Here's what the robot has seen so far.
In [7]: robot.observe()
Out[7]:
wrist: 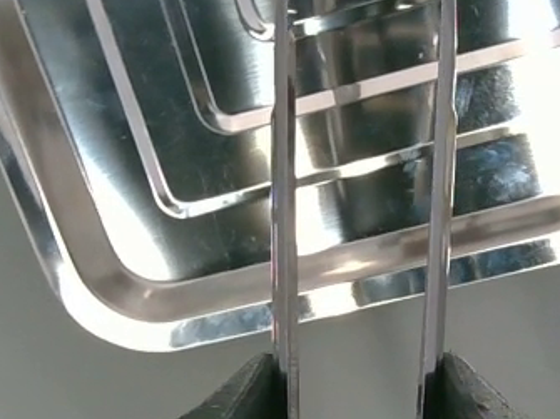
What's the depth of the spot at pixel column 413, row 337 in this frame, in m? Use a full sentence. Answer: The spot at pixel column 413, row 337 lies at roughly 0.217 meters from the camera.
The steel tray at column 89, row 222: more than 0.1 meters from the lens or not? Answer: Yes
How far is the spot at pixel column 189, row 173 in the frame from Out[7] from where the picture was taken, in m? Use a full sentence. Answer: The depth at the spot at pixel column 189, row 173 in the frame from Out[7] is 0.218 meters.
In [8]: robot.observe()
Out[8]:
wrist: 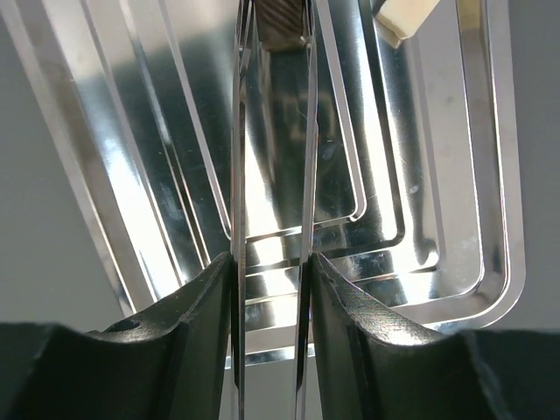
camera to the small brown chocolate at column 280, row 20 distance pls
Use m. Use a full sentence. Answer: The z-distance from the camera to the small brown chocolate at column 280, row 20 is 0.180 meters.
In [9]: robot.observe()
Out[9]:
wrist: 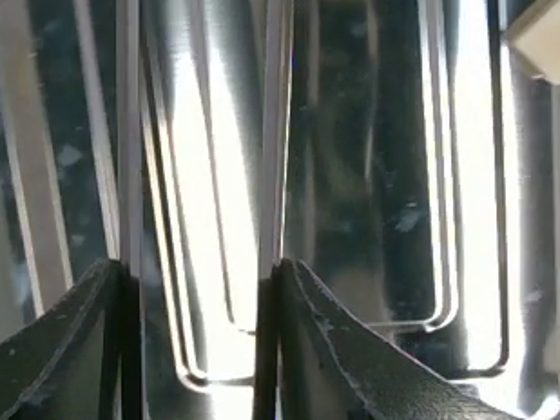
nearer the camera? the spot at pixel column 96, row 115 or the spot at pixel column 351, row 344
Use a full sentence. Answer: Of the spot at pixel column 351, row 344 and the spot at pixel column 96, row 115, the one nearer the lens is the spot at pixel column 351, row 344.
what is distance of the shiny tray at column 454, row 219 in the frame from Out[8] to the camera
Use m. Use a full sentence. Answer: The shiny tray at column 454, row 219 in the frame from Out[8] has a depth from the camera of 0.208 meters.
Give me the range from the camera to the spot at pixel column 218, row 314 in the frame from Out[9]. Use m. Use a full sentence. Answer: The picture puts the spot at pixel column 218, row 314 in the frame from Out[9] at a depth of 0.292 meters.
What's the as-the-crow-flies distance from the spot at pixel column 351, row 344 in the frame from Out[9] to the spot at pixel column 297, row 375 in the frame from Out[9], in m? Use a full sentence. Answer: The real-world distance between the spot at pixel column 351, row 344 in the frame from Out[9] and the spot at pixel column 297, row 375 in the frame from Out[9] is approximately 0.014 meters.
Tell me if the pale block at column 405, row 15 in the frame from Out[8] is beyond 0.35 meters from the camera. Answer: No
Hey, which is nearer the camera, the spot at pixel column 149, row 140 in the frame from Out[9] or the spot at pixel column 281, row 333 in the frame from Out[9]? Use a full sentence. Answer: Of the spot at pixel column 149, row 140 in the frame from Out[9] and the spot at pixel column 281, row 333 in the frame from Out[9], the camera is closer to the spot at pixel column 281, row 333 in the frame from Out[9].
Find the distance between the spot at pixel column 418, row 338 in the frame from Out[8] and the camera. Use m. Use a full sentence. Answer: The spot at pixel column 418, row 338 in the frame from Out[8] is at a depth of 0.065 meters.
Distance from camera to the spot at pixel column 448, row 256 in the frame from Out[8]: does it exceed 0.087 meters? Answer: Yes
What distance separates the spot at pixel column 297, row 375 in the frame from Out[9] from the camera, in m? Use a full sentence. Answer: Looking through the camera, the spot at pixel column 297, row 375 in the frame from Out[9] is about 0.110 meters away.
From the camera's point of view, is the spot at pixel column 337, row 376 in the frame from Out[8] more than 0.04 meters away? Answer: Yes
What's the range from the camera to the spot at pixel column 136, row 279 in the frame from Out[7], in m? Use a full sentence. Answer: Relative to the camera, the spot at pixel column 136, row 279 in the frame from Out[7] sits at a depth of 0.227 meters.
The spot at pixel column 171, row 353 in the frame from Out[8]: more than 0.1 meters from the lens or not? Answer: No
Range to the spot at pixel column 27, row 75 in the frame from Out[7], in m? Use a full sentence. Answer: Judging by eye, the spot at pixel column 27, row 75 in the frame from Out[7] is 0.218 meters from the camera.
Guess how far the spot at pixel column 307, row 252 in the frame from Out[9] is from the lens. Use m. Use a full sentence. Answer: Seen from the camera, the spot at pixel column 307, row 252 in the frame from Out[9] lies at a depth of 0.283 meters.
